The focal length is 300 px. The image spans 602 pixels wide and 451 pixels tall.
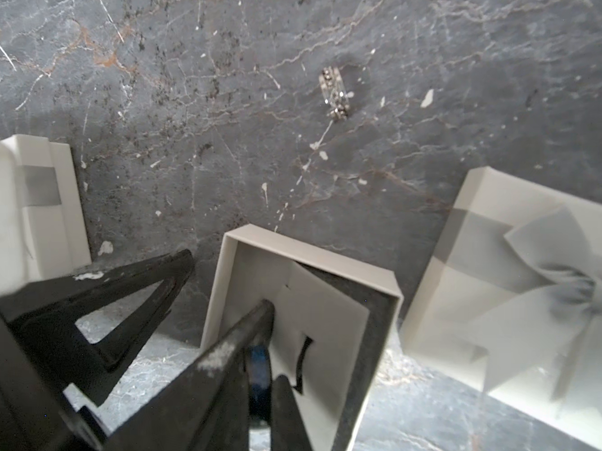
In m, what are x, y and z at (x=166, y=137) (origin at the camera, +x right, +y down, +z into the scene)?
(-0.076, -0.046, 0.159)

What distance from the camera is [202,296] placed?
16.6 cm

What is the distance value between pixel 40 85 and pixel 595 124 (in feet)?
0.927

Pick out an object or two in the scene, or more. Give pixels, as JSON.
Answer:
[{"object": "dark blue-black ring", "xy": [260, 366]}]

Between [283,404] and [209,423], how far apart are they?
20 millimetres

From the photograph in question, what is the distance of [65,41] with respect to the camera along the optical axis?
164 millimetres

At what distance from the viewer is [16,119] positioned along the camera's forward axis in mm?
177

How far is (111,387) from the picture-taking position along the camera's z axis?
0.137 metres

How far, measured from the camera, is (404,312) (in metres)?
0.146

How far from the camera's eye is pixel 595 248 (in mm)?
115

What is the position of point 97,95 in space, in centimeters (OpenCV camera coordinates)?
(-12.1, -7.2, 16.4)

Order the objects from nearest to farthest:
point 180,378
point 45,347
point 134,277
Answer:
1. point 180,378
2. point 45,347
3. point 134,277

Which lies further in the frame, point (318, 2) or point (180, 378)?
point (318, 2)

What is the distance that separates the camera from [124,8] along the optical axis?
0.154 meters

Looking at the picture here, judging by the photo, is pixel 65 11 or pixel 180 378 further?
pixel 65 11

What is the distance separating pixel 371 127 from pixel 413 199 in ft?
0.115

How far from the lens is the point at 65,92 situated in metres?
0.168
